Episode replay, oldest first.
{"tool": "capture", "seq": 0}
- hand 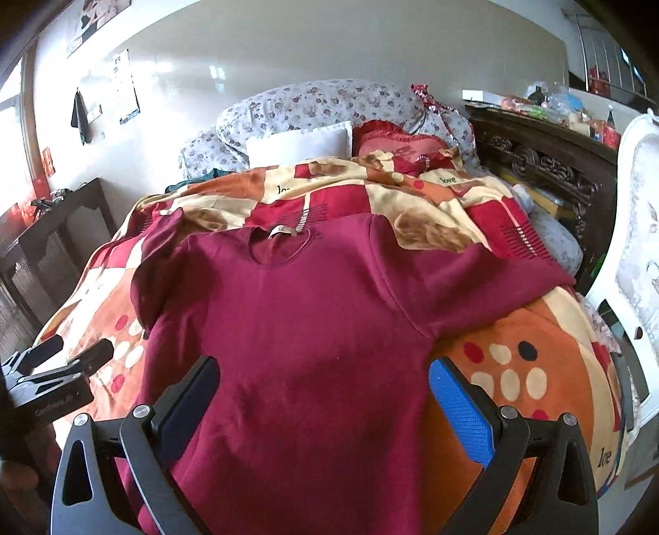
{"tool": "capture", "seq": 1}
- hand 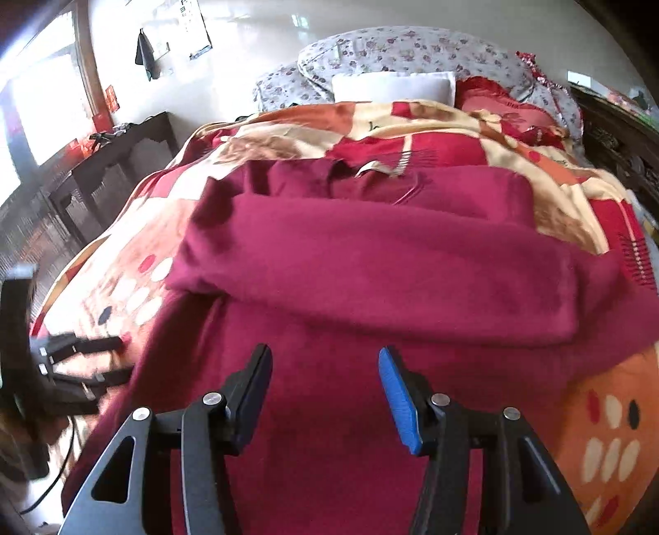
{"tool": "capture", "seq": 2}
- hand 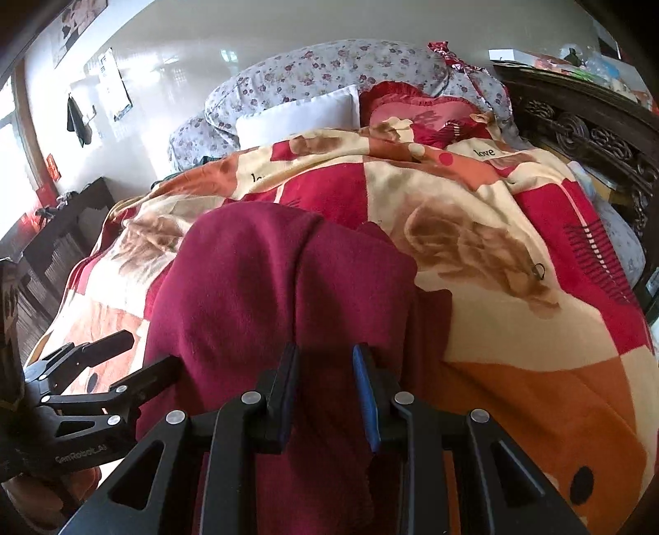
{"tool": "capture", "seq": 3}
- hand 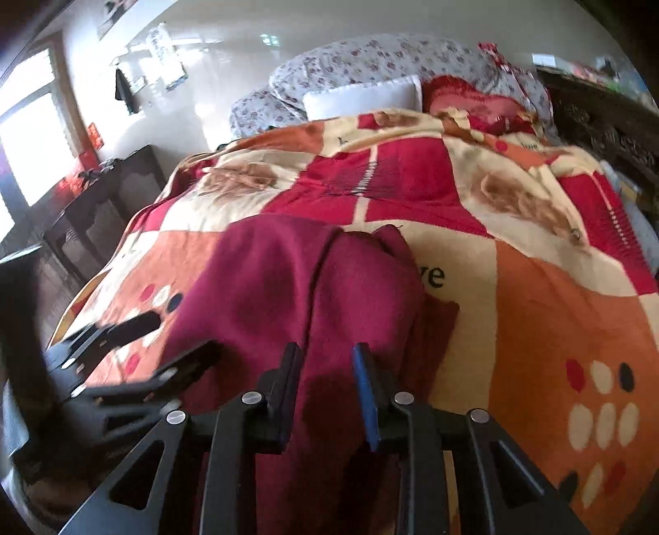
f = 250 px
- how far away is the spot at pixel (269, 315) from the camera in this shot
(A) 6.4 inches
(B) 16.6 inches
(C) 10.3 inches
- (A) 6.4 inches
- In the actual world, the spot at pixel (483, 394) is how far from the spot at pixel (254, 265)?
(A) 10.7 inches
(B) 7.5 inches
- (B) 7.5 inches
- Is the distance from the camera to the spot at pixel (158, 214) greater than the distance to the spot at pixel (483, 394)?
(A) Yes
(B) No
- (A) Yes
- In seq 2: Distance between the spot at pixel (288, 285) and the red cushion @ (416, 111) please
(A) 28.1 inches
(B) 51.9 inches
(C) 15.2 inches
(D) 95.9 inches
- (A) 28.1 inches
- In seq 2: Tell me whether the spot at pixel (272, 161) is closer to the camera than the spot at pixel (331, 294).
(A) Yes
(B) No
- (B) No
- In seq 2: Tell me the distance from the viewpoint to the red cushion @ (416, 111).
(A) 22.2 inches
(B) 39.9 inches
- (A) 22.2 inches
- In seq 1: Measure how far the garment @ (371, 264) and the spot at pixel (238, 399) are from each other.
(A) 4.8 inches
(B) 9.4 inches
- (A) 4.8 inches
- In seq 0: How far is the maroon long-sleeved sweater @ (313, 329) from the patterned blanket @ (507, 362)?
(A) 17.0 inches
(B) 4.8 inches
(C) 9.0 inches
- (C) 9.0 inches
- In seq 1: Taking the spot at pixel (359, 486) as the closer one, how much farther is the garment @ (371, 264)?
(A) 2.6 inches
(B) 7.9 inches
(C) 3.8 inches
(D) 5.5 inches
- (A) 2.6 inches
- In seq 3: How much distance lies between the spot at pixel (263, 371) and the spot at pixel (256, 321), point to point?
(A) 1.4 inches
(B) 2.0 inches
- (A) 1.4 inches
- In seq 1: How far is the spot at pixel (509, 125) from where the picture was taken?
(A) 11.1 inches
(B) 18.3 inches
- (B) 18.3 inches
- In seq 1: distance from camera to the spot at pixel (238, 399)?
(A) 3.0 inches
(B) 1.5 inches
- (A) 3.0 inches
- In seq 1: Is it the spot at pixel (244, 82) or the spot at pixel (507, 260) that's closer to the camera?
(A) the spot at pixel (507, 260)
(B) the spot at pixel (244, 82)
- (A) the spot at pixel (507, 260)
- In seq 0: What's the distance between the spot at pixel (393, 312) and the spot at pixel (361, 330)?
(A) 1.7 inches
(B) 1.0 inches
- (A) 1.7 inches
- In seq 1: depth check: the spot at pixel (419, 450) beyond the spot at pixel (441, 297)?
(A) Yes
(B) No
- (B) No
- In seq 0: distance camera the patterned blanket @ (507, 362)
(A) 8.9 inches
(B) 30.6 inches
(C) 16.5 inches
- (A) 8.9 inches
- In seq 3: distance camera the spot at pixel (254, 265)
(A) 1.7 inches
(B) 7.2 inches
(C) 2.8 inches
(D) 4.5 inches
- (B) 7.2 inches
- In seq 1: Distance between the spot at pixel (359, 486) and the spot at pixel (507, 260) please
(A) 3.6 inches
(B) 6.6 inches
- (B) 6.6 inches
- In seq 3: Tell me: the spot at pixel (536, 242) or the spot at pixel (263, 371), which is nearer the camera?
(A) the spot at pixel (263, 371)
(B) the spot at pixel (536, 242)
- (A) the spot at pixel (263, 371)
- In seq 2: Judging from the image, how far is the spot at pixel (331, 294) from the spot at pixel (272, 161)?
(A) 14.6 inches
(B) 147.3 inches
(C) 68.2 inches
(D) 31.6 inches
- (A) 14.6 inches
